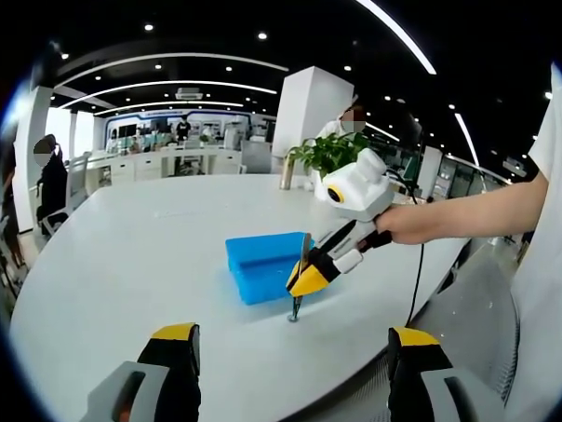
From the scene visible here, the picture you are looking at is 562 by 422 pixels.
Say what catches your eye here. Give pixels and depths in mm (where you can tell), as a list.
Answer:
- blue container (261, 264): 371 mm
- table (127, 262)

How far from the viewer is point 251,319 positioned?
245mm

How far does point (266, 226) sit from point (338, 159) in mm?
388

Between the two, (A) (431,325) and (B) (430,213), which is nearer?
(B) (430,213)

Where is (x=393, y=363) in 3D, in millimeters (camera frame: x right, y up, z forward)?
(54, -74, 63)

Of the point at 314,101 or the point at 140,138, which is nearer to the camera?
the point at 314,101

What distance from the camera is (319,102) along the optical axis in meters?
2.79

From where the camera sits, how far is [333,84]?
107.36 inches

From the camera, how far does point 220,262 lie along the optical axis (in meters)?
0.36

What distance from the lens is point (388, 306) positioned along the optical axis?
11.19 inches

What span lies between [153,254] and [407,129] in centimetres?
208.5

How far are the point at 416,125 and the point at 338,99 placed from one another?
5.640 feet

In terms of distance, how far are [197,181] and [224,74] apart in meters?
3.92

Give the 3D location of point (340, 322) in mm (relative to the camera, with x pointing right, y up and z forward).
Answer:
(87, -167, 251)

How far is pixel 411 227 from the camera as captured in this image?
0.668ft

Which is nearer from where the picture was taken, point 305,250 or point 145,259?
point 305,250

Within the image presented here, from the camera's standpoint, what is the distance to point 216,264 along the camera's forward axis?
0.36 metres

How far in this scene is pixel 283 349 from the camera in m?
0.20
